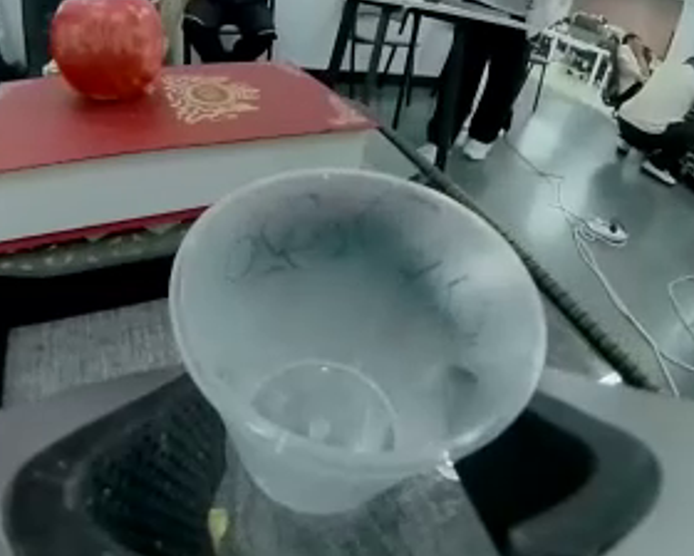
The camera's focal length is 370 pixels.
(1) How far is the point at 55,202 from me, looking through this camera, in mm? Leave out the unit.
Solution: 171
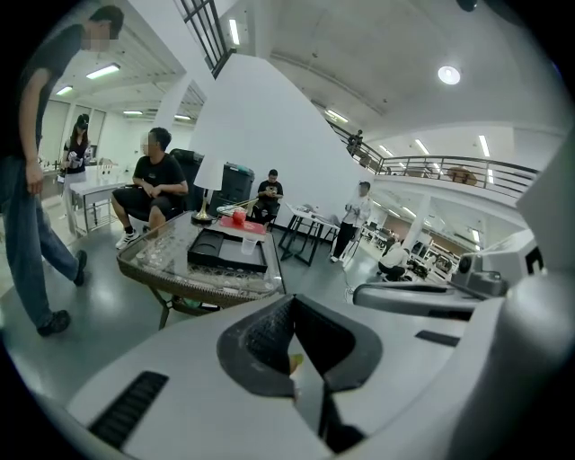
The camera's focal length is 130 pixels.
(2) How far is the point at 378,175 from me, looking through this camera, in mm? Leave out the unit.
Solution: 4365
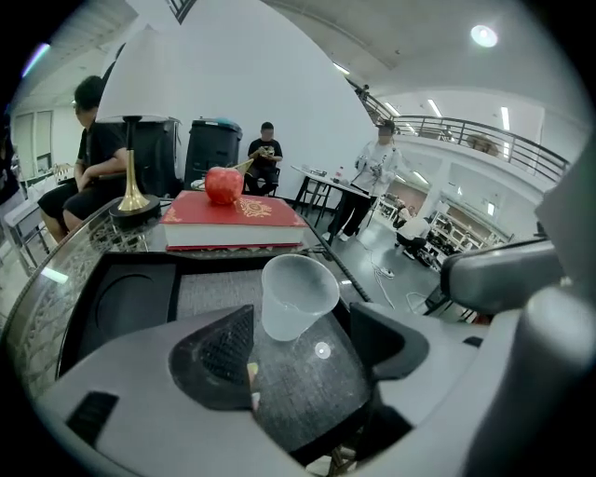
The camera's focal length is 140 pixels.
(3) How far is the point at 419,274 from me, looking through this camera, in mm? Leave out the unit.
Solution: 1908
